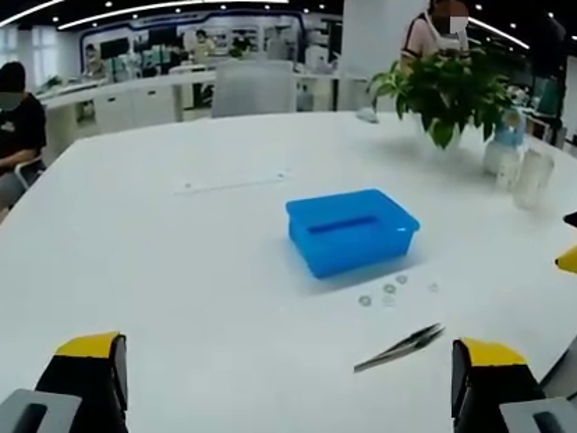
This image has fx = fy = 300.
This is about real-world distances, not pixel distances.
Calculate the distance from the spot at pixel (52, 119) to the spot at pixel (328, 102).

3.62 m.

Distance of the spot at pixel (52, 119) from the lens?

2.35 m.

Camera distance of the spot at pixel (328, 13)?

4.53 m.

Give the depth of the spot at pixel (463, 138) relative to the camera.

1.01 m.

